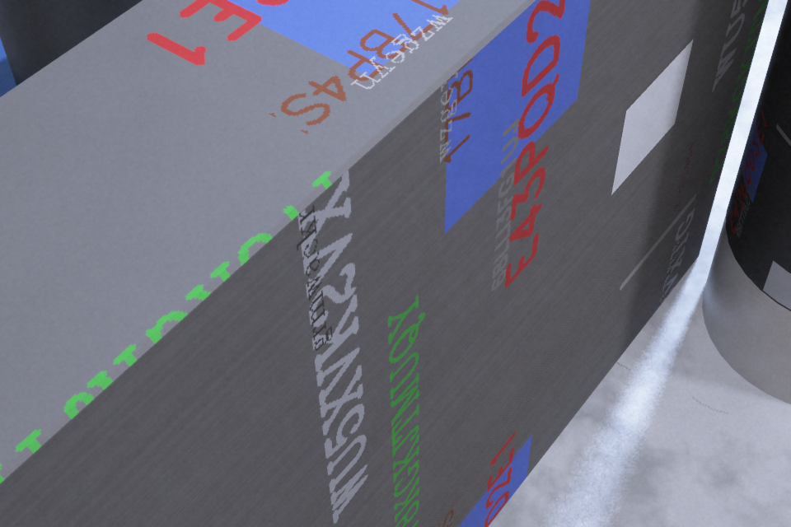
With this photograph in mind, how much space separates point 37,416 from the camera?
0.142 metres

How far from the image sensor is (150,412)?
0.513ft

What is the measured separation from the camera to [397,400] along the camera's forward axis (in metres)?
0.230

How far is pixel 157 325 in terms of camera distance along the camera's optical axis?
0.151m

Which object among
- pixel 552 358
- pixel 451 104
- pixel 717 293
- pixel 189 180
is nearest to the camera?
pixel 189 180

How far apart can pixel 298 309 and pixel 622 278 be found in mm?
173

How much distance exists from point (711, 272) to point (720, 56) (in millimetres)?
93

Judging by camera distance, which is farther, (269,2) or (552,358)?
(552,358)

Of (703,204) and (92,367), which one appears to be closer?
(92,367)

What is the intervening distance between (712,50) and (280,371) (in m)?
0.170

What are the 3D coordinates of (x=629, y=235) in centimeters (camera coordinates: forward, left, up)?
(31.5, -6.4, 0.8)

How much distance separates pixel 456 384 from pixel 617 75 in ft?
0.248

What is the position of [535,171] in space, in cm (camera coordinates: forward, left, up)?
(23.4, -2.8, 1.9)

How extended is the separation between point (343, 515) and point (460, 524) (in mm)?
83

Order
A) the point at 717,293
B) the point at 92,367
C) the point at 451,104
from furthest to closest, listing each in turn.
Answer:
the point at 717,293, the point at 451,104, the point at 92,367

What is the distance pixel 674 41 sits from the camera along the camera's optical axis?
269 millimetres

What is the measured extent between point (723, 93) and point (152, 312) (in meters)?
0.223

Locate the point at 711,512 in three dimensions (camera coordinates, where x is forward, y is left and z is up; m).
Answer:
(0.339, -0.093, -0.073)

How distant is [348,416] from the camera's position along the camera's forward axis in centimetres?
21.3

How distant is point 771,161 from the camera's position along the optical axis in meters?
0.317

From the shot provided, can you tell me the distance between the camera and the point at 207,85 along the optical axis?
0.182 metres

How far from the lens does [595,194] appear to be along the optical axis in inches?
10.78

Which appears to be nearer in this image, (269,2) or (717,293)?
(269,2)
